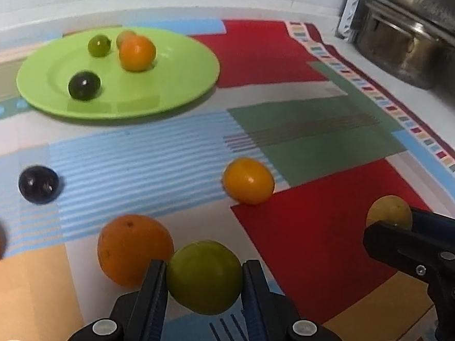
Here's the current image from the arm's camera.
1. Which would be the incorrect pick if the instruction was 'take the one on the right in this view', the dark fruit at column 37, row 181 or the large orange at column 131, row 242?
the dark fruit
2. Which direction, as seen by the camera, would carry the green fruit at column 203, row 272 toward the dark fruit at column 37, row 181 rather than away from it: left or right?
left
